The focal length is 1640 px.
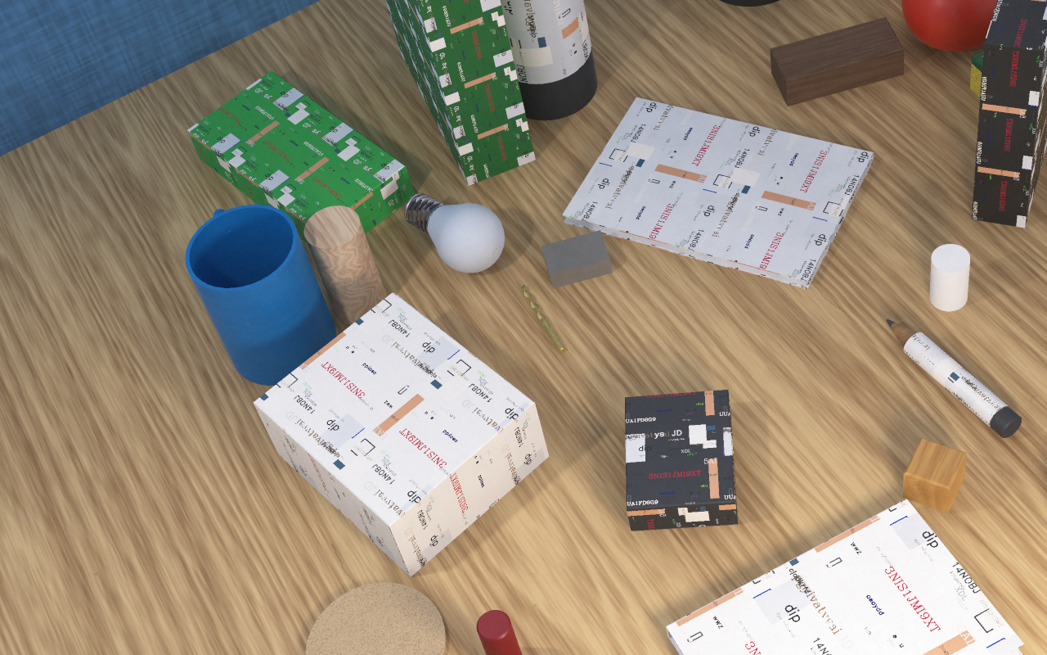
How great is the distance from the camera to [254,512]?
1.125 meters

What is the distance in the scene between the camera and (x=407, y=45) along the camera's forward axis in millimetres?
1321

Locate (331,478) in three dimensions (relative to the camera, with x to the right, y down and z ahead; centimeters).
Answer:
(-12.5, 9.8, 106.5)

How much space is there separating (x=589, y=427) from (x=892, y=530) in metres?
0.219

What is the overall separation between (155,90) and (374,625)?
590 millimetres

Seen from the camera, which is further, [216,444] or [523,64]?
[523,64]

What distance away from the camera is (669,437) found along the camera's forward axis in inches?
42.29

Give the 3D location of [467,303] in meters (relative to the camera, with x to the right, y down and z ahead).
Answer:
(-0.041, -0.018, 1.213)

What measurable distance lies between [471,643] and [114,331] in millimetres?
406

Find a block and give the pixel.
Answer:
[837, 61]

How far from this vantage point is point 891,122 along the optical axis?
1.258 meters

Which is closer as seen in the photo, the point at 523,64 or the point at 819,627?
the point at 819,627

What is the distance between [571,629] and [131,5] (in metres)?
0.675

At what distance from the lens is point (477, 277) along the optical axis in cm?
122.7

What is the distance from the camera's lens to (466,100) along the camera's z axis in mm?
1225

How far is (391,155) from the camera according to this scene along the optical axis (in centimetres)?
132.5

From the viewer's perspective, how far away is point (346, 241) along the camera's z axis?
1.151 meters

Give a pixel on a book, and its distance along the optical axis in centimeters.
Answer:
(856, 601), 99.4 centimeters

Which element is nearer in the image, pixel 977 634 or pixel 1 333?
pixel 977 634
